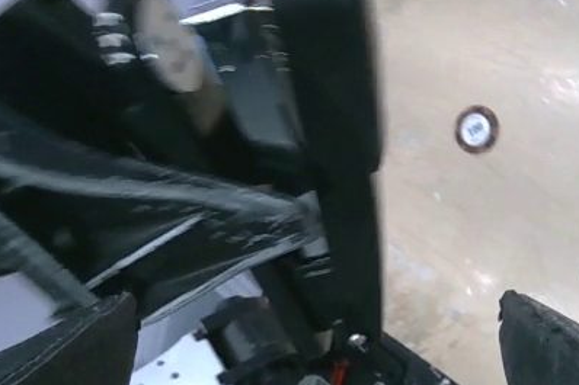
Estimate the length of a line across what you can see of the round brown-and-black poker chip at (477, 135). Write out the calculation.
Physical size ≈ 4.0 cm
Edge pixels: (477, 105), (477, 153)
Apparent size = 153 − 105 = 48 px
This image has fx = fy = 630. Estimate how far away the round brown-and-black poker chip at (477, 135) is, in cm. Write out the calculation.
Depth = focal length × physical size / apparent size = 630 × 4.0 / 48 = 52.5 cm
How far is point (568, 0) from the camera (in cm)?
47.5
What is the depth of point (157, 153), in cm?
19.1
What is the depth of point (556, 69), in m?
0.484
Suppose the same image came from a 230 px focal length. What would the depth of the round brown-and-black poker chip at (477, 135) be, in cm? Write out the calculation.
Depth = focal length × physical size / apparent size = 230 × 4.0 / 48 = 19.2 cm
